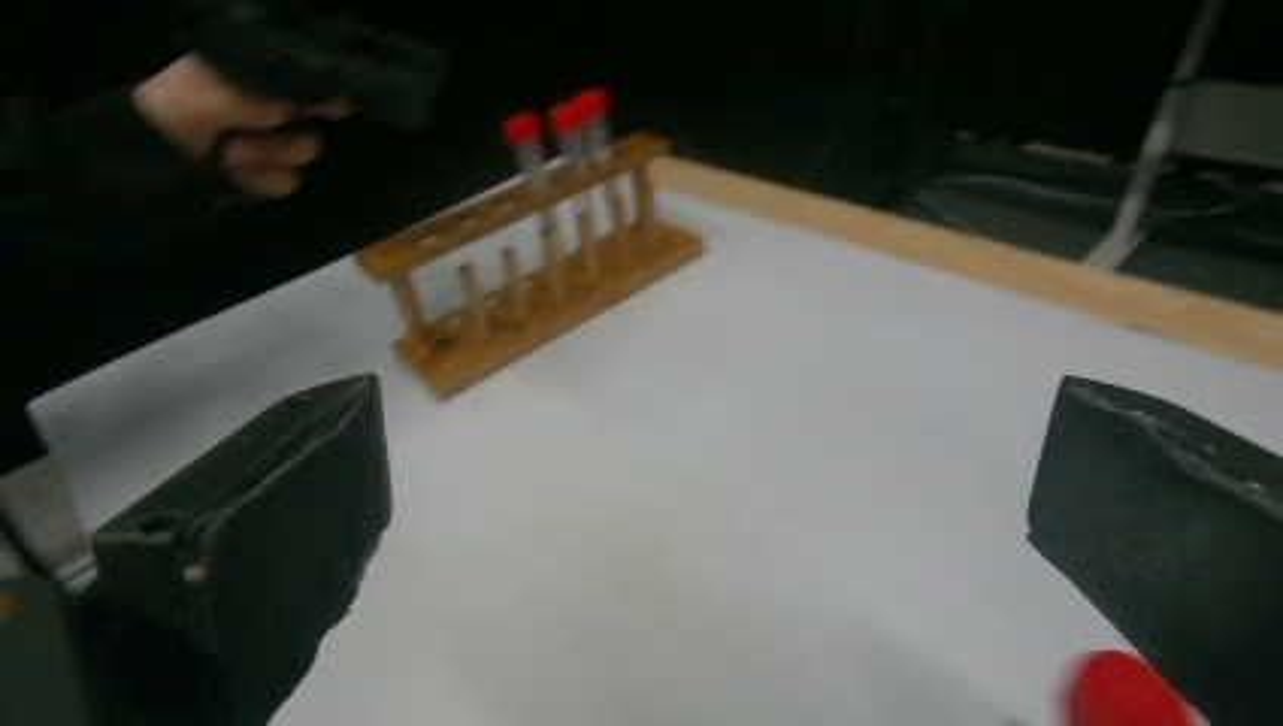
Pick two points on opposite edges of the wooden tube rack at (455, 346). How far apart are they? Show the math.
True size ≈ 20.0 cm
Edges: (407, 322), (656, 211)
Apparent size = sqrt((656 - 407)^2 + (322 - 211)^2) = 273 px
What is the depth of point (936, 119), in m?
1.71
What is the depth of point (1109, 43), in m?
1.74
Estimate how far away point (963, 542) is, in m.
0.30
